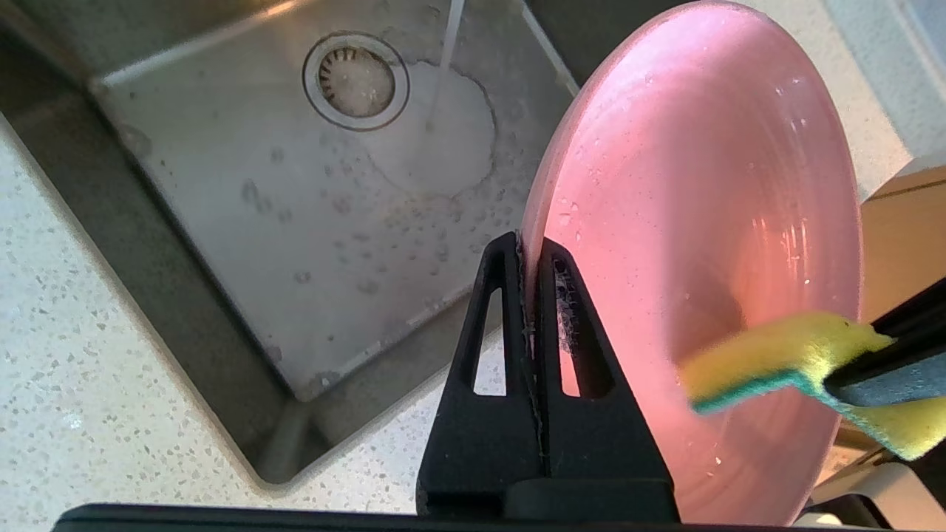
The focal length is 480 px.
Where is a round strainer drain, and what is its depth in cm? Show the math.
Position in the image: (356, 83)
Opposite edges: (304, 81), (408, 81)
Apparent size = 408 - 304 = 104 px
Physical size ~ 11.2 cm
Distance = focal length * physical size / apparent size = 480 * 11.2 / 104 = 51.7 cm
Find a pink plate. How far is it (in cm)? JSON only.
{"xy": [695, 200], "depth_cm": 20.0}
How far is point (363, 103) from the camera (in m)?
0.525
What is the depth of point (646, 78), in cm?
16.9
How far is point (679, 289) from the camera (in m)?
0.202
